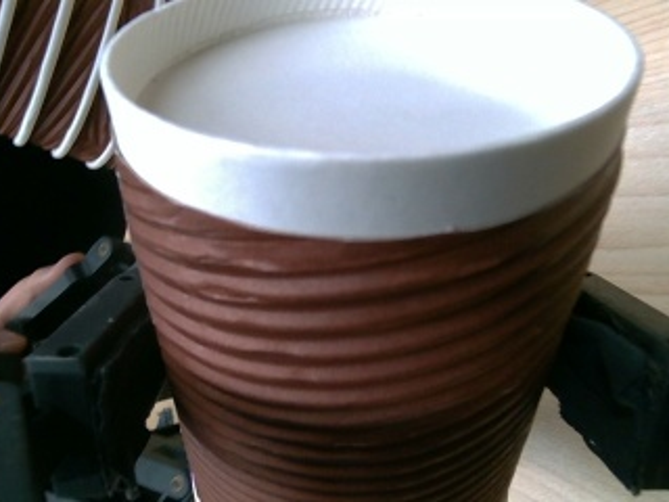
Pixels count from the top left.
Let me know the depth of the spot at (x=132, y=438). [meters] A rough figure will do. 0.07
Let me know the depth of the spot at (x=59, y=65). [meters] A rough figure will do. 0.15
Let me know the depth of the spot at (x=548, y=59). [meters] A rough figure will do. 0.07
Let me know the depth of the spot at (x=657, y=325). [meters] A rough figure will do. 0.07
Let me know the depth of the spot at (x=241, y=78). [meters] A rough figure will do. 0.07
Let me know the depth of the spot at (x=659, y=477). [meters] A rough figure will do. 0.07
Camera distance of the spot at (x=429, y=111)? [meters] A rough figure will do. 0.07
